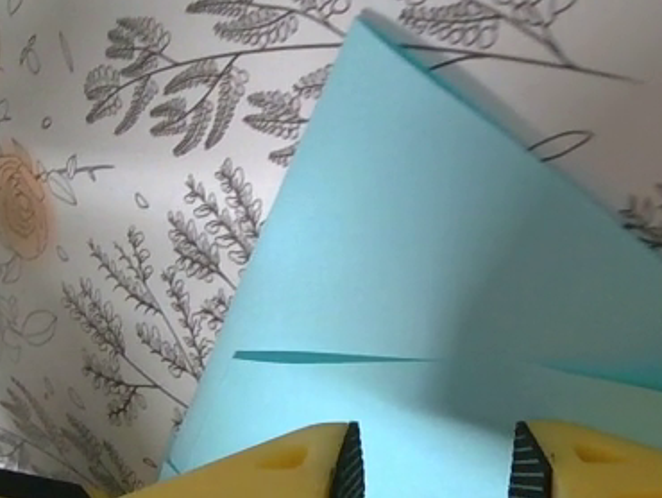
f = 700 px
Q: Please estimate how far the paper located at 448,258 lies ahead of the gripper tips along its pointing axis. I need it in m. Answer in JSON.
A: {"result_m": 0.014}
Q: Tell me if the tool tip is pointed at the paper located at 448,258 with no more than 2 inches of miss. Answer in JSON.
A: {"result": true}
